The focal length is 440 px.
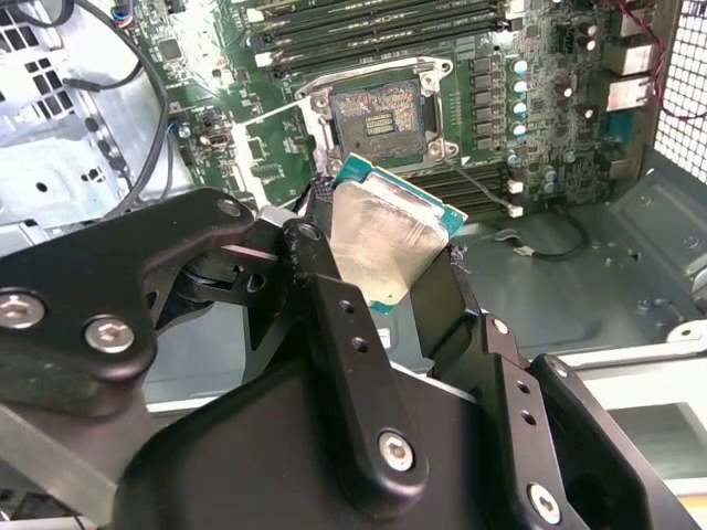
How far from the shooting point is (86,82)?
11.48 inches

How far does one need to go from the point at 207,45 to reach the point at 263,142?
0.226 feet

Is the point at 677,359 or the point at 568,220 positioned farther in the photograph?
the point at 568,220

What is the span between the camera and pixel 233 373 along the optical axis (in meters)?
0.255

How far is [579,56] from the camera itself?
270 mm

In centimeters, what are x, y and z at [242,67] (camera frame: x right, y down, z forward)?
(-7.0, -12.5, 27.9)

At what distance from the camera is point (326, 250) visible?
10.9cm

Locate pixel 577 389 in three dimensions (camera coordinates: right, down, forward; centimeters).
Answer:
(5.4, 3.0, 10.5)

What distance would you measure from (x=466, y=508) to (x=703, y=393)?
0.232 metres

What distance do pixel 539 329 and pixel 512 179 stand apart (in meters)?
0.111

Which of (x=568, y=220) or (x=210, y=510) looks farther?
(x=568, y=220)

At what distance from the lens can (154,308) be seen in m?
0.085

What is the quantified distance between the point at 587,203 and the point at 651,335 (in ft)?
0.460

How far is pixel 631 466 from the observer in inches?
3.35

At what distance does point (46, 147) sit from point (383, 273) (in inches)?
7.71

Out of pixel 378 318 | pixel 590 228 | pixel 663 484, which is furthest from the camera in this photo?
pixel 590 228

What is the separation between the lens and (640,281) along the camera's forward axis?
0.807ft

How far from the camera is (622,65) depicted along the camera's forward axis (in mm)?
250

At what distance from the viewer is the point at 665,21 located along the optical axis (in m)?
0.234

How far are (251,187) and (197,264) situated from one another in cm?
18.4

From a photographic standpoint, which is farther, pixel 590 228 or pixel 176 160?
pixel 176 160

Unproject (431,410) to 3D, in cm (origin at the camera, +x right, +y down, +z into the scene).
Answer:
(1.5, 2.8, 8.3)

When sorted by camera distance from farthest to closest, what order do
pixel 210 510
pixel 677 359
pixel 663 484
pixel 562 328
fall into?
pixel 562 328, pixel 677 359, pixel 663 484, pixel 210 510
